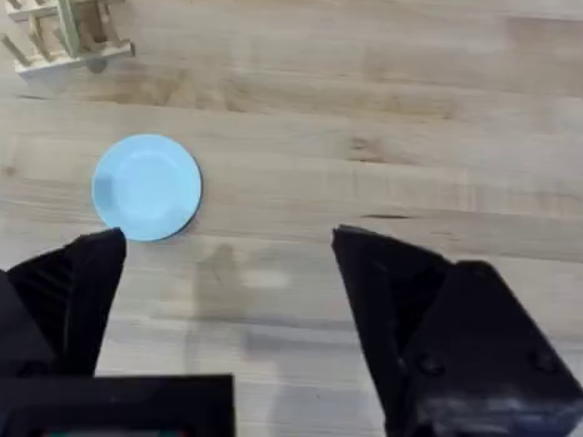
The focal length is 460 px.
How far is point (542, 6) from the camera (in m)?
0.52
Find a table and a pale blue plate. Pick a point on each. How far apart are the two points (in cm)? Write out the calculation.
Table: at (420, 124), depth ≈ 49.9 cm
Pale blue plate: at (147, 185), depth ≈ 48.4 cm
Offset across the image ≈ 30.4 cm
Depth offset = 49.9 - 48.4 = 1.5 cm
Total distance = √(offset across the image² + depth offset²) = √(30.4² + 1.5²) = 30.4 cm
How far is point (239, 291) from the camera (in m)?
0.47
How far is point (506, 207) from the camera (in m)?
0.49
